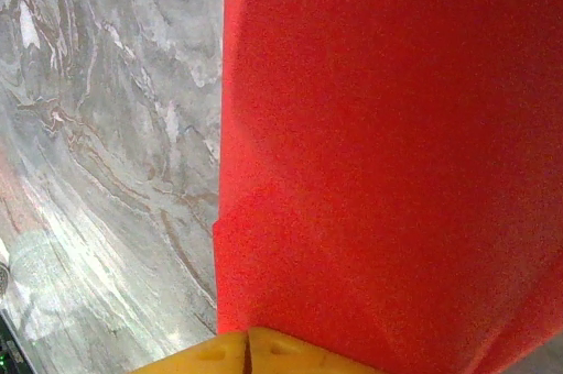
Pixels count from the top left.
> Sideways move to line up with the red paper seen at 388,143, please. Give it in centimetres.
1.8 to the right
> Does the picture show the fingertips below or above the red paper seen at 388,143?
below
